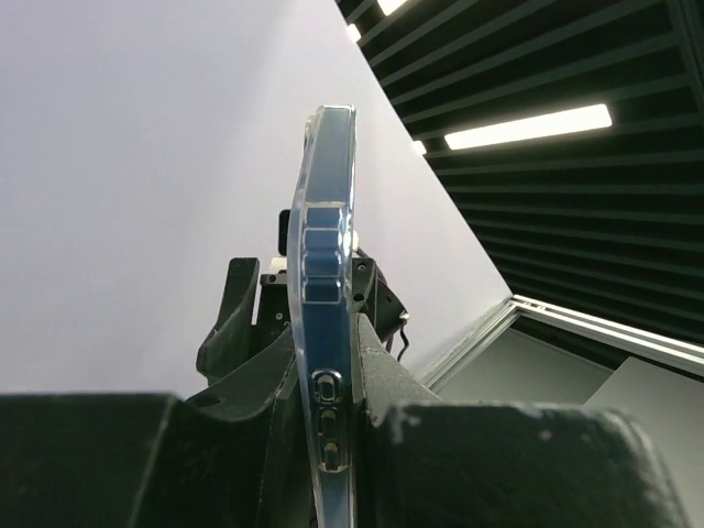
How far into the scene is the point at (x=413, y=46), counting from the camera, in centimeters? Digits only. 258
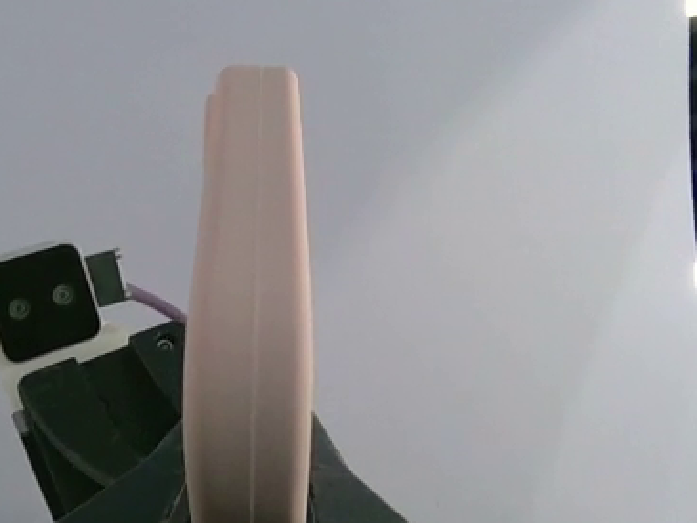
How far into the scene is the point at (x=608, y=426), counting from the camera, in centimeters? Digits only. 93
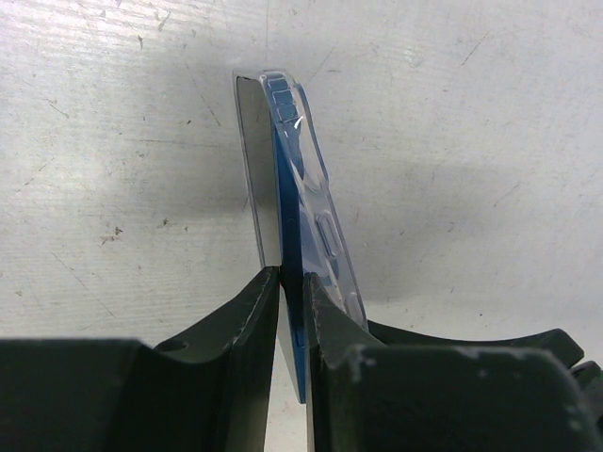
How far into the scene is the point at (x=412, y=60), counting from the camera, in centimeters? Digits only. 19
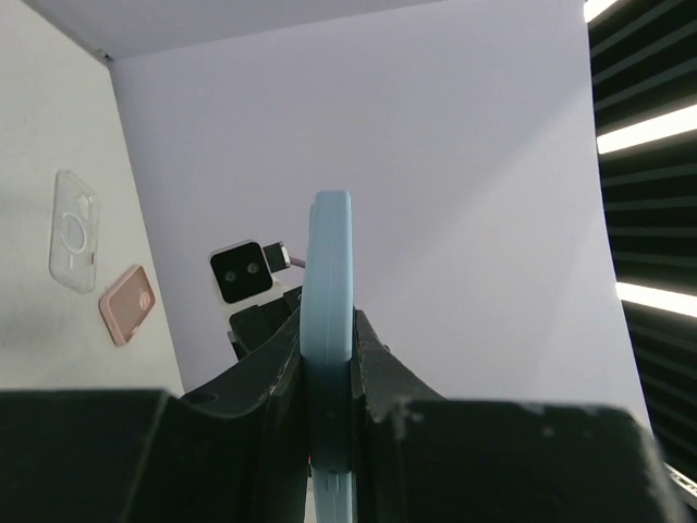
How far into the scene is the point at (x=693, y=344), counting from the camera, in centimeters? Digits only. 212
